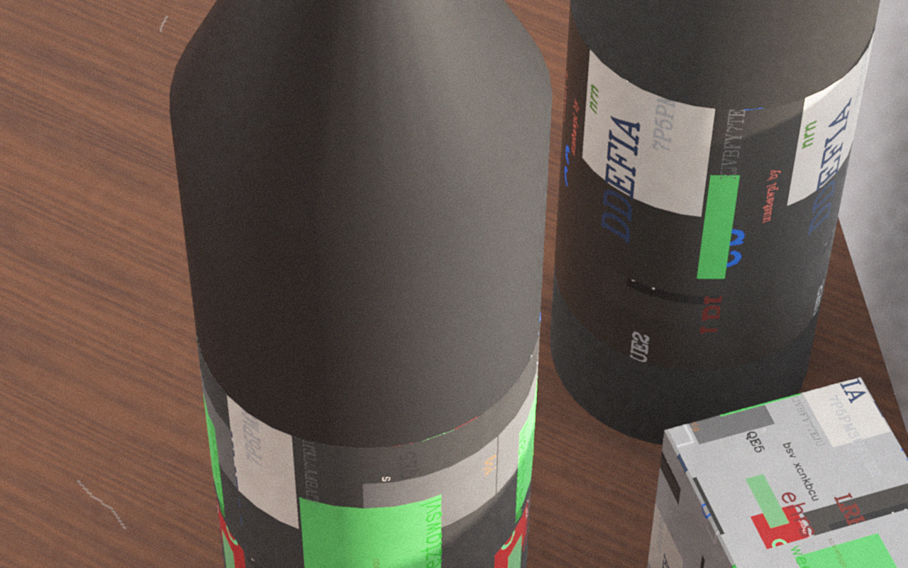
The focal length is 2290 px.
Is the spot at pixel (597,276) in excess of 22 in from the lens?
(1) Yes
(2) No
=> (1)
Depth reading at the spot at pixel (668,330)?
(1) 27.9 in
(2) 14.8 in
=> (1)
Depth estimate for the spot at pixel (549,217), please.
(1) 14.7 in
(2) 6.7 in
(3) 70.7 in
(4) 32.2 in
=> (4)
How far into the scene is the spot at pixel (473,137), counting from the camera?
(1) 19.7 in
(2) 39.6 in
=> (1)
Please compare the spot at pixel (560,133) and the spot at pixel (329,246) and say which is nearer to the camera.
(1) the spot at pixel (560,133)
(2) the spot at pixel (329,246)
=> (2)
